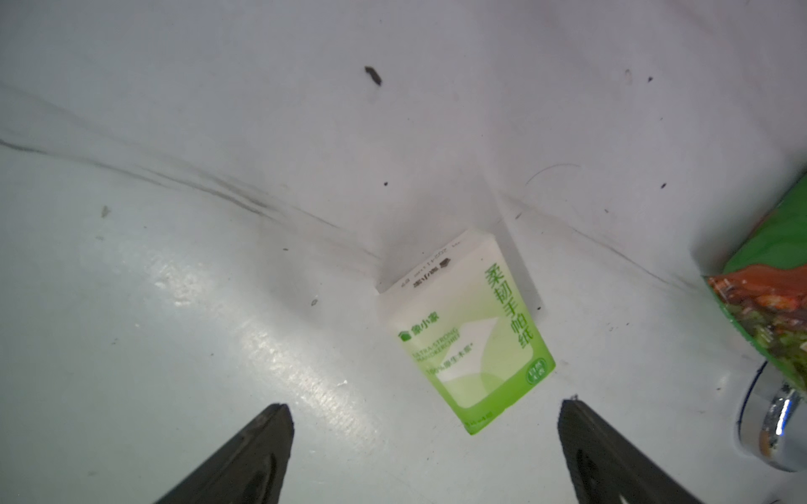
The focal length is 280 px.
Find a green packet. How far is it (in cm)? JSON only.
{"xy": [455, 312], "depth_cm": 10.8}
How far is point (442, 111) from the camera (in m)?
0.114
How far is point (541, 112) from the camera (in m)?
0.125
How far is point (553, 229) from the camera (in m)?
0.142
